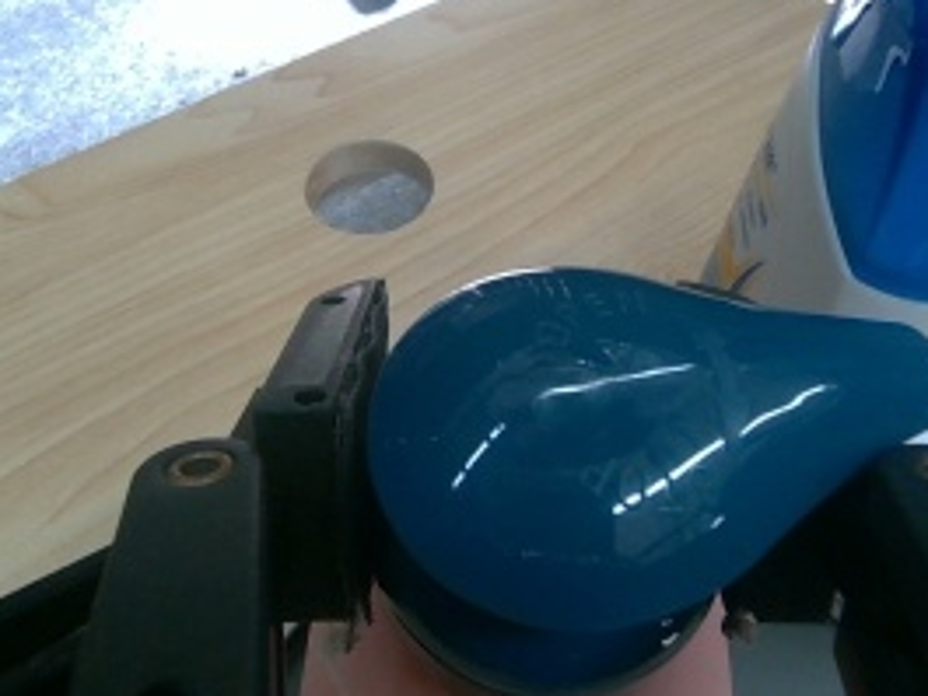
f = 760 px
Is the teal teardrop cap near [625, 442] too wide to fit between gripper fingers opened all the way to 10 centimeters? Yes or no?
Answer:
no
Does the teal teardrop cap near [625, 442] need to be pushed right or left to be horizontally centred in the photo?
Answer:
left
